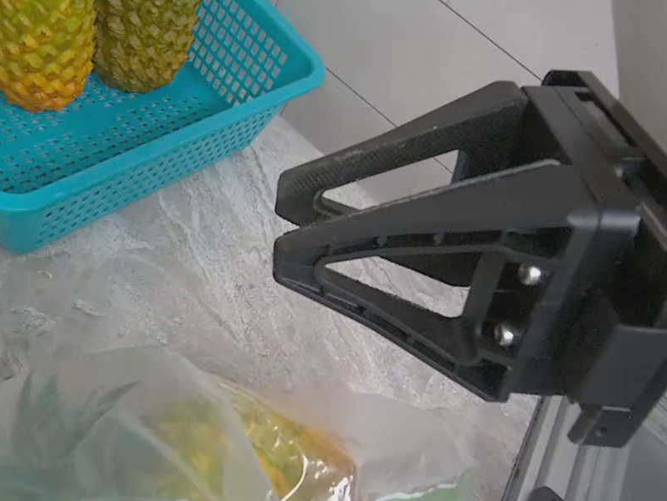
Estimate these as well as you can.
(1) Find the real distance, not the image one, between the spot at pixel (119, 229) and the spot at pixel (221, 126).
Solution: 12.2 cm.
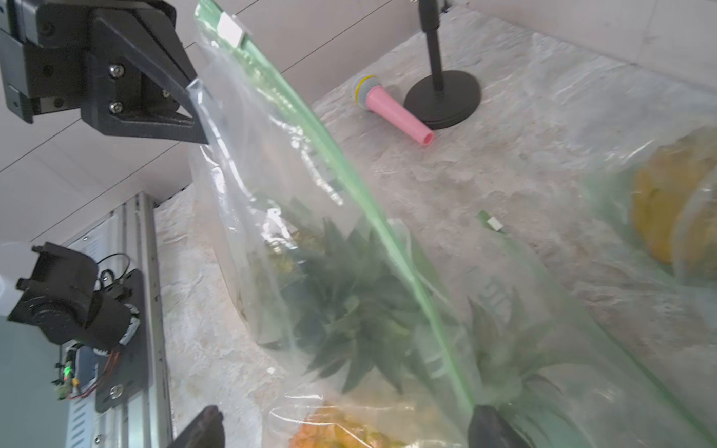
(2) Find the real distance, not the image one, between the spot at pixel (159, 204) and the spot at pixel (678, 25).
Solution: 86.8 cm.
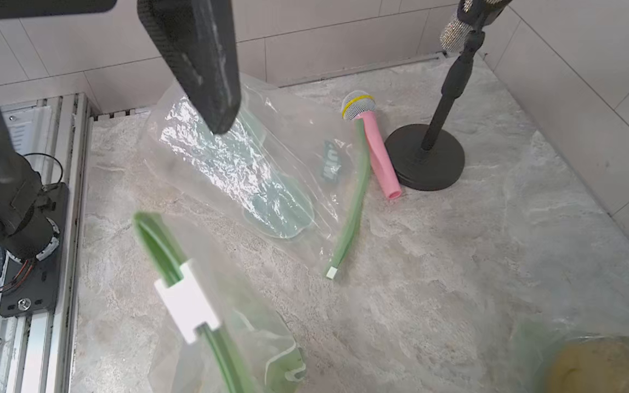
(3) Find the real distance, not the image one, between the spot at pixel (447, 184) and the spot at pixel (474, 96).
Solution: 20.4 cm.
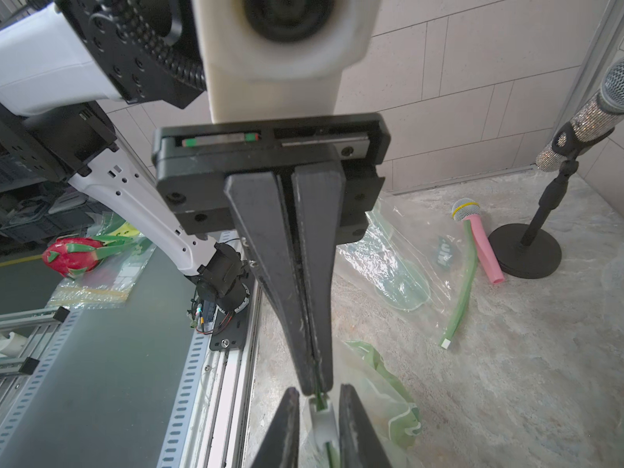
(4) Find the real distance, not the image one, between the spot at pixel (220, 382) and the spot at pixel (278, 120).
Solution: 48.9 cm.
